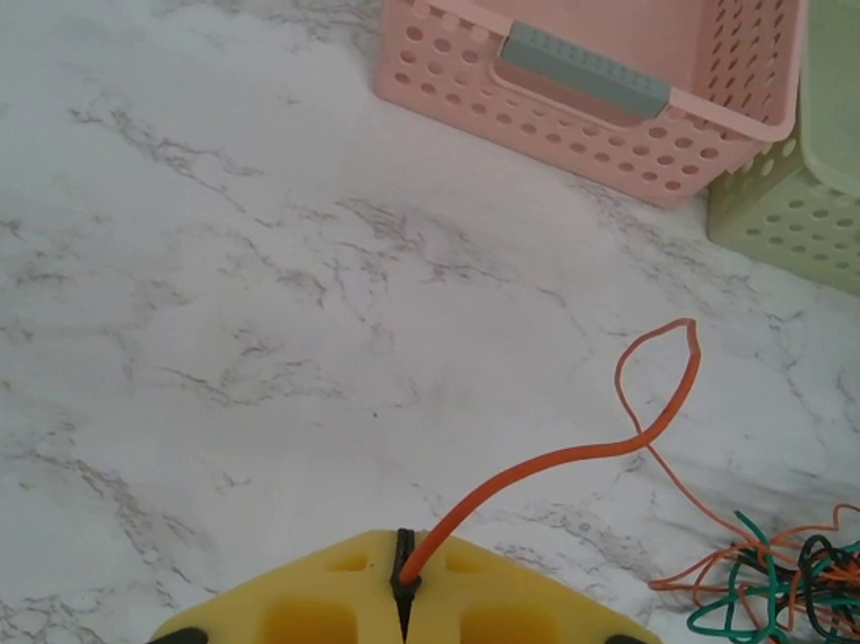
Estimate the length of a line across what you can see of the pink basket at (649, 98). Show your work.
Real span ~ 20.0 cm
Edges: (397, 103), (794, 103)
Span in the image = 794 - 397 = 397 px
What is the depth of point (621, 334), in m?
0.334
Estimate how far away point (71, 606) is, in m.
0.239
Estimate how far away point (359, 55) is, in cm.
35.5
